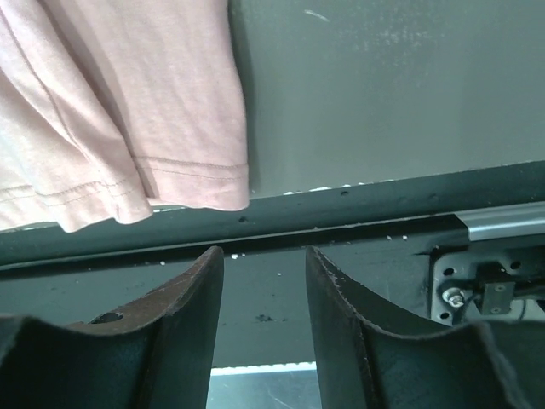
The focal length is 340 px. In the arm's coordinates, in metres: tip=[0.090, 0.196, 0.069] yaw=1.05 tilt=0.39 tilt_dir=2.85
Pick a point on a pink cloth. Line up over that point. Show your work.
Pink cloth: at (122, 106)
Going straight down, the gripper lands at: (274, 193)
Error right in the image ≈ -0.080 m
Error up in the image ≈ 0.052 m
Image right, in the arm's axes = (cos(yaw), sin(yaw)) = (cos(1.05), sin(1.05)) = (0.498, 0.867)
Image up, in the arm's axes = (-sin(yaw), cos(yaw)) = (-0.867, 0.498)
Move = error right × image right + error up × image up = -0.080 × (0.498, 0.867) + 0.052 × (-0.867, 0.498) = (-0.085, -0.043) m
New position = tip + move = (0.090, 0.196) + (-0.085, -0.043) = (0.005, 0.153) m
Distance to move = √((-0.085)² + (-0.043)²) = 0.095 m
Lined up already (within 0.02 m)? 0.095 ≥ 0.02, so no
